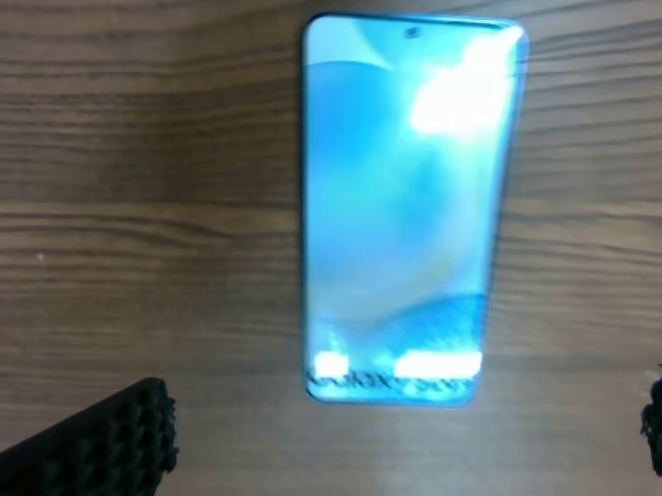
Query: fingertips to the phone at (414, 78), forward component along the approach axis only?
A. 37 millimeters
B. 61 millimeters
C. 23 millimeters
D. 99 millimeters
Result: D. 99 millimeters
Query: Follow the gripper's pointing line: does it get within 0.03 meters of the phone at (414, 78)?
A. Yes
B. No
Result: B. No
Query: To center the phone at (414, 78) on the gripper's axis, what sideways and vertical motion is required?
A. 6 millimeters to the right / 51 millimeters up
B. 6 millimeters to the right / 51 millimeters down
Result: A. 6 millimeters to the right / 51 millimeters up
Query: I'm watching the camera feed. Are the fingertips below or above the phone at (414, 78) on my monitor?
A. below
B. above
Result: A. below
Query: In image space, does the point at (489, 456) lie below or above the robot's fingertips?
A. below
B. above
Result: A. below
